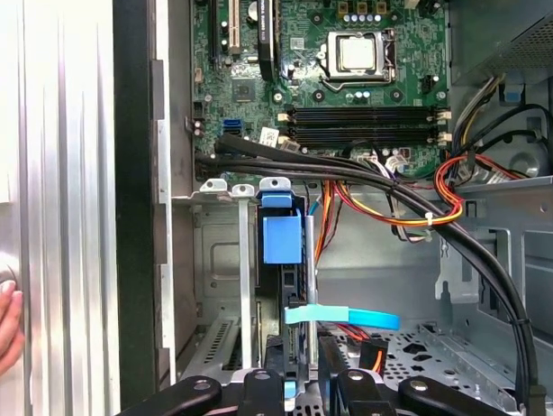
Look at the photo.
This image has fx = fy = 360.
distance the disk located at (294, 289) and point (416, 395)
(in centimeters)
10.5
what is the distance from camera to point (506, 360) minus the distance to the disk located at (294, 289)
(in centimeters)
5.8
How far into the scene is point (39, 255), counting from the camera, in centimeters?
35.3
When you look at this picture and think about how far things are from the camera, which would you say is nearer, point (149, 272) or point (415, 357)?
point (149, 272)
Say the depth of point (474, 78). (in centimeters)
33.3
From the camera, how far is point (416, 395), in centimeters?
10.2
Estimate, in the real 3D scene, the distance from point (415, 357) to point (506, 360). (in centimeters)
6.5
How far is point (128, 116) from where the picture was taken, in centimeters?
18.1
